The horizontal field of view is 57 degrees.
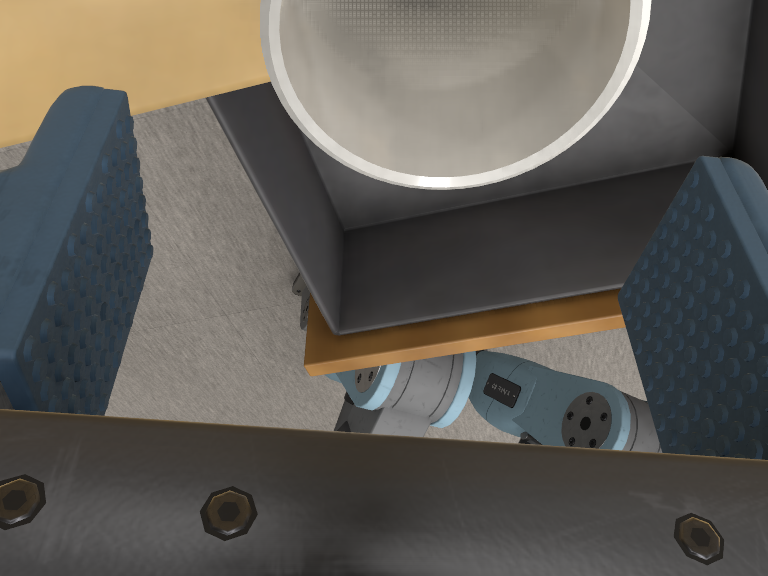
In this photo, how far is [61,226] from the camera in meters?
0.09

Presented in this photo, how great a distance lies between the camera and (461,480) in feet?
0.22

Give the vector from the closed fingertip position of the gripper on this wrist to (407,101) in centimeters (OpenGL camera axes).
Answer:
(0.2, 3.6, -6.3)

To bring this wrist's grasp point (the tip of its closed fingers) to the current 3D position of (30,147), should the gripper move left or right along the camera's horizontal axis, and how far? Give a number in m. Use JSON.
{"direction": "left", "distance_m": 0.054}

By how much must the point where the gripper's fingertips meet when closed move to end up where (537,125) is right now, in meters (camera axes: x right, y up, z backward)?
(0.034, 0.025, -0.043)

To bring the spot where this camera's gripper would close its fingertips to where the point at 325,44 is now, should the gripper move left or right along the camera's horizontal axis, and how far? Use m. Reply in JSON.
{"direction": "left", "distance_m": 0.019}

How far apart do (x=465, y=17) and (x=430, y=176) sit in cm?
7.3

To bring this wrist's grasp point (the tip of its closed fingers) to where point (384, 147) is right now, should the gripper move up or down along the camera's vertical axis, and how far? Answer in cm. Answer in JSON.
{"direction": "up", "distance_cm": 2.0}

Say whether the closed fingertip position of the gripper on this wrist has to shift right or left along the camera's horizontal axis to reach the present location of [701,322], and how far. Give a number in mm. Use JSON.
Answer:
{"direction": "right", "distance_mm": 48}

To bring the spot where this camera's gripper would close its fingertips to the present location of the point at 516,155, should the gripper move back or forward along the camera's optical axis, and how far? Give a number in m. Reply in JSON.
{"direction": "forward", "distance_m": 0.042}

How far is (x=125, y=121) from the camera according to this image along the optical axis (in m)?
0.11

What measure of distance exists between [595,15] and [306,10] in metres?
0.07

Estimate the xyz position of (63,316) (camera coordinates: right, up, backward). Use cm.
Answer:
(-4.1, -0.4, -9.0)

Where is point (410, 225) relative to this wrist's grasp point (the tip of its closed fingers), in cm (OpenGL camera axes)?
(1.9, 3.9, -48.3)

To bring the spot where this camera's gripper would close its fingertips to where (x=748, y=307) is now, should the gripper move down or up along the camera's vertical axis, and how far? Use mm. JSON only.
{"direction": "down", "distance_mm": 18}

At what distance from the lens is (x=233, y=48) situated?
24.9 centimetres

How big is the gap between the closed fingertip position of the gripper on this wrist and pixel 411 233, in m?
0.48

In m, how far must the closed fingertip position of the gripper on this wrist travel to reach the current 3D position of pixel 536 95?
0.07

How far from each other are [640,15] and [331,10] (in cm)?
8.8

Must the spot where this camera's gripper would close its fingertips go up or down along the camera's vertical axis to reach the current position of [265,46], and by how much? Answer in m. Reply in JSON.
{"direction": "up", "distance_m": 0.035}
